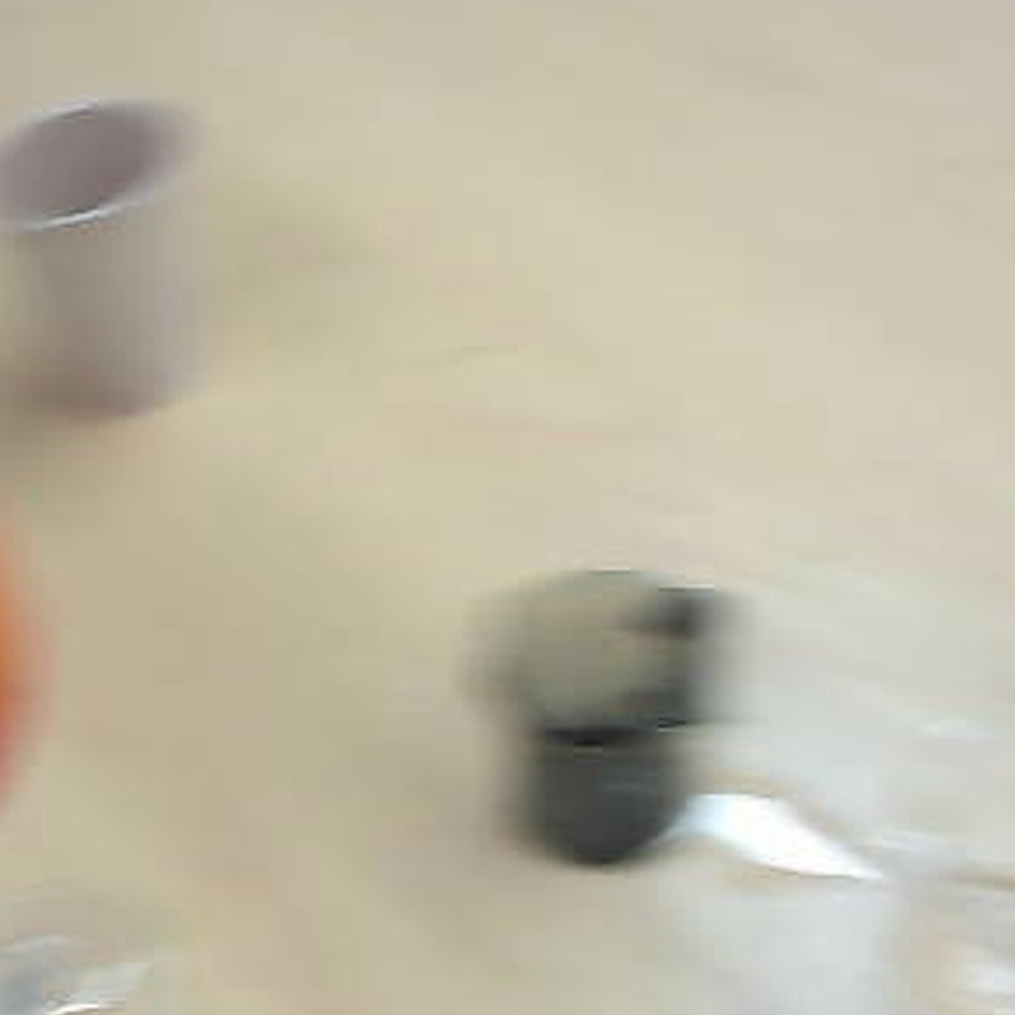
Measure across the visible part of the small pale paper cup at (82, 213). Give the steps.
Real span ≈ 10.9 cm
Endpoints: (78, 104), (90, 408)
Span in the image = √((90 − 78)² + (408 − 104)²) = 304 px
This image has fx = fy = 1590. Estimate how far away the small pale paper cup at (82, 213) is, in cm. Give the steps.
Depth = focal length × real span / span in the image = 1590 × 10.9 / 304 = 57.0 cm
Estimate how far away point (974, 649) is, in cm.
46.2
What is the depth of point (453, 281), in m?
0.619
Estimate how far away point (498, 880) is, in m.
0.435
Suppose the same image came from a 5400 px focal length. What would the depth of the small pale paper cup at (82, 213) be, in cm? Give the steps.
Depth = focal length × real span / span in the image = 5400 × 10.9 / 304 = 193.6 cm
